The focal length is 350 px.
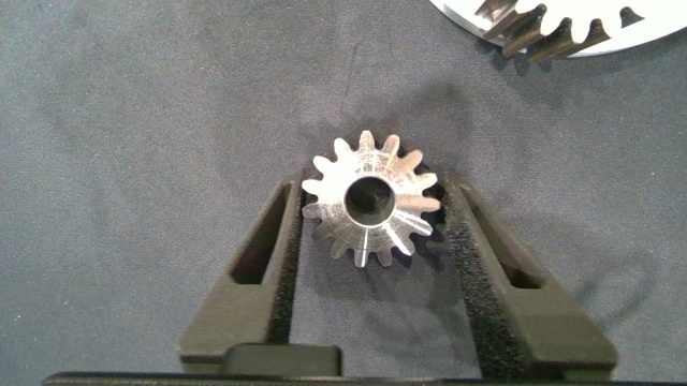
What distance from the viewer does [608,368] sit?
6.2cm

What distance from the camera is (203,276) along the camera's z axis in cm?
14.2

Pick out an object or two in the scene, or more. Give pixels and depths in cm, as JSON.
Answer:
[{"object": "smaller gear", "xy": [374, 201], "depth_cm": 12.4}]

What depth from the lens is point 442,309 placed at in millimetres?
140

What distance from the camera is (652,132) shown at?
0.415ft

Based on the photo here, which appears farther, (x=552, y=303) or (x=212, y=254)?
(x=212, y=254)

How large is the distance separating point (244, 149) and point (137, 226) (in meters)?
0.06

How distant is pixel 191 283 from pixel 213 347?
0.09 meters

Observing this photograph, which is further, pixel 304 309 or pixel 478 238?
pixel 304 309

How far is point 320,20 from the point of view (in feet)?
0.41

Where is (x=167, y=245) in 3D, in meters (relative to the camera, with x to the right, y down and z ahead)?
(-0.071, 0.021, 0.141)

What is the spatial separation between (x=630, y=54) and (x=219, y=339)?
15.8cm

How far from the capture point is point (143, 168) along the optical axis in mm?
137

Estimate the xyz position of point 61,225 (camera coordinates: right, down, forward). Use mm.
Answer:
(-116, 14, 142)

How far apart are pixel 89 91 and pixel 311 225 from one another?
0.329 feet

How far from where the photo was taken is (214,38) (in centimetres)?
12.8

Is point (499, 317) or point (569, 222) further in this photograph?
point (569, 222)

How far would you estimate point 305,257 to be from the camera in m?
0.14
